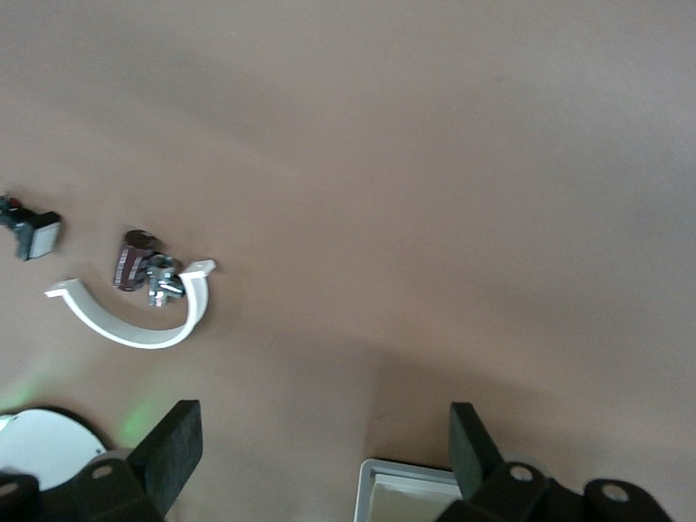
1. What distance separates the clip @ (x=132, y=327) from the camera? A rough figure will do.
The depth is 49 centimeters.
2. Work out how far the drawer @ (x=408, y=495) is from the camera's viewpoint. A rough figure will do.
I'd say 54 centimeters.
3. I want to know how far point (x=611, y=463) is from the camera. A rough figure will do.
Point (x=611, y=463) sits about 49 centimeters away.
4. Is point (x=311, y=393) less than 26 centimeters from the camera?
No
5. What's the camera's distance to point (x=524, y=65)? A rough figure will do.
The depth is 30 centimeters.
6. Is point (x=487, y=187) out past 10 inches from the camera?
Yes
